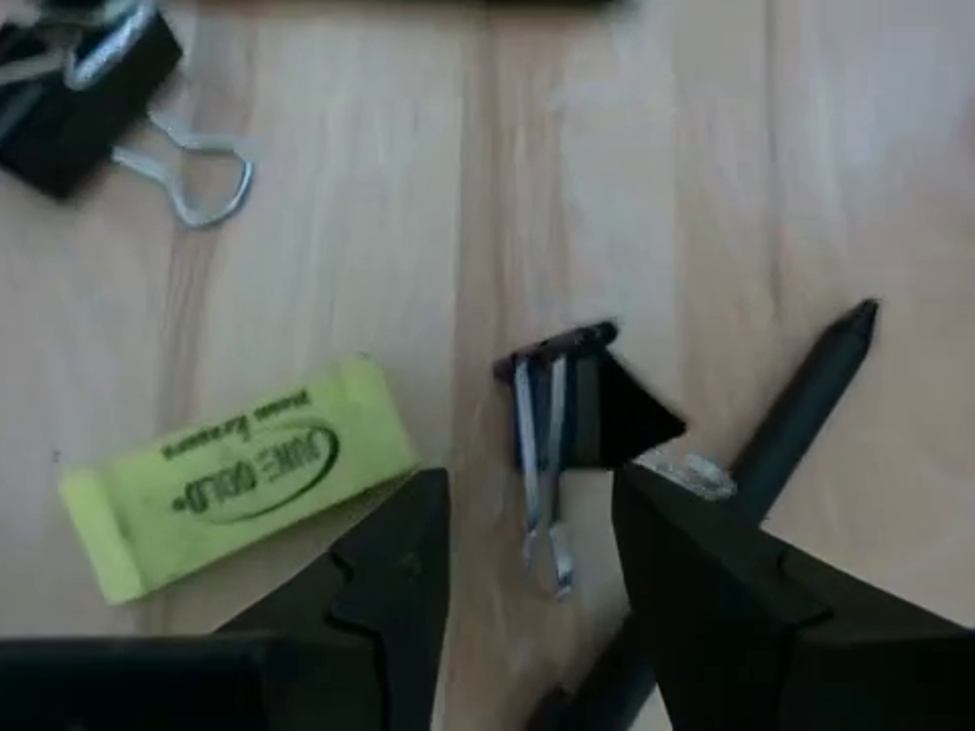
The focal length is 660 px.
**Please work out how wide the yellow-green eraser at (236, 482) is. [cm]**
1.8 cm

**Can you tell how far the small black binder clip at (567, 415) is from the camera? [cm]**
9.7 cm

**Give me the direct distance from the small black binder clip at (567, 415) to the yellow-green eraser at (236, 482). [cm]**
4.9 cm

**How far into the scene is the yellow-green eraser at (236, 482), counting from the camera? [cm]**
9.4 cm

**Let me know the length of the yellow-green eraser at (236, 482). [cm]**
4.7 cm

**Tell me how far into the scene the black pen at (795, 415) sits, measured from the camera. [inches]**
5.0 in

